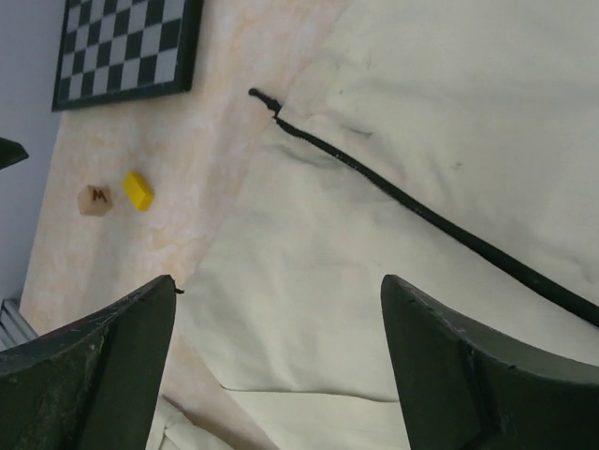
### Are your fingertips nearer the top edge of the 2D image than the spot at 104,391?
yes

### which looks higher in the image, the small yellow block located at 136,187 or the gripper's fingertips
the small yellow block located at 136,187

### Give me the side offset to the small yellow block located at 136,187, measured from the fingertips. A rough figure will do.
left 7 in

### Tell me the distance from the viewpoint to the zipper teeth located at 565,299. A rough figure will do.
9 in

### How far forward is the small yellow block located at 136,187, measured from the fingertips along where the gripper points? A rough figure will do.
11 in

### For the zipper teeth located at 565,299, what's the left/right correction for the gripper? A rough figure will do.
right 6 in

